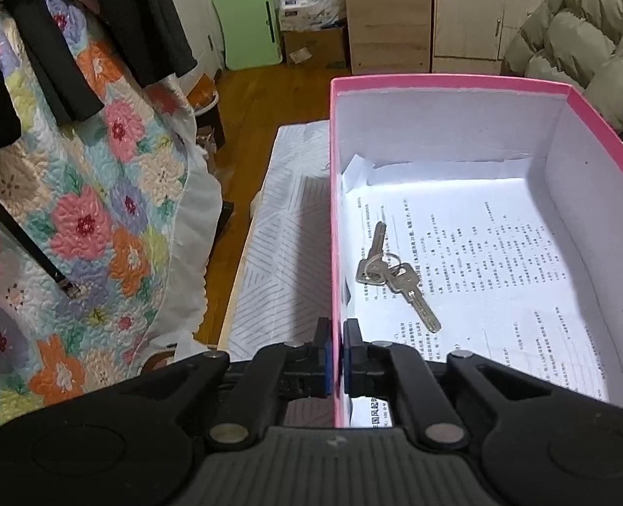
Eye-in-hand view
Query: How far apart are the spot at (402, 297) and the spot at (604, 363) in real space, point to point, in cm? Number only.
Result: 16.4
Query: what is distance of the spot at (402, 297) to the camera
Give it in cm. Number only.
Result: 25.6
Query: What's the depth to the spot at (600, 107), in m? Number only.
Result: 0.619
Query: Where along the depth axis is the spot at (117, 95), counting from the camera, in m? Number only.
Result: 0.787
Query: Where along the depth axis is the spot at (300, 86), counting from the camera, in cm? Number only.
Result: 187.0
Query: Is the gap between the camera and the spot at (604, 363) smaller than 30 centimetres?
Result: Yep
